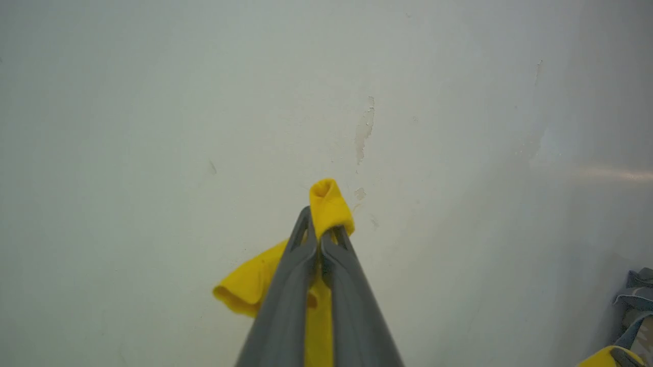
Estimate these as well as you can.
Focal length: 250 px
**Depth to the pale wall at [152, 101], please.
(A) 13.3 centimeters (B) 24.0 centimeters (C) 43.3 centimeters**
(B) 24.0 centimeters

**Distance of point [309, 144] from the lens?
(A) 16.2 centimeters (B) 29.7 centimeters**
(B) 29.7 centimeters

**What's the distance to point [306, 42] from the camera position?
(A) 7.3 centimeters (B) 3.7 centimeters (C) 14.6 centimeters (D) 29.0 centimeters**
(D) 29.0 centimeters

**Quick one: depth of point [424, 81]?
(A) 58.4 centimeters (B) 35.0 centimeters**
(B) 35.0 centimeters

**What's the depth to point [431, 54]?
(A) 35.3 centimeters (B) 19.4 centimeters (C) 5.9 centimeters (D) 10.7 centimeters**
(A) 35.3 centimeters

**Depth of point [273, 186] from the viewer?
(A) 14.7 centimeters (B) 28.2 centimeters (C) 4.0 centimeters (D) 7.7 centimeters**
(B) 28.2 centimeters

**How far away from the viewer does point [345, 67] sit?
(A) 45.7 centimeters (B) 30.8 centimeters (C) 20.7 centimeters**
(B) 30.8 centimeters

